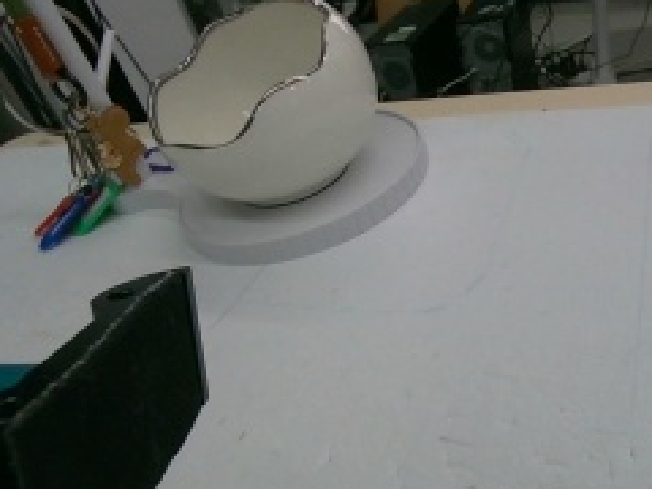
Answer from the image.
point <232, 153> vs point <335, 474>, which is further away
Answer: point <232, 153>
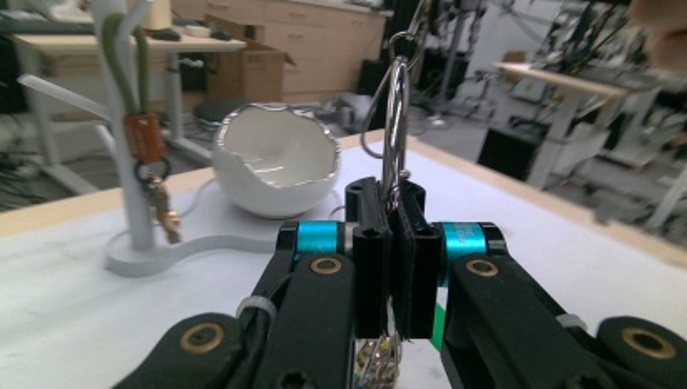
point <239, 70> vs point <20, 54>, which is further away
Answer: point <239, 70>
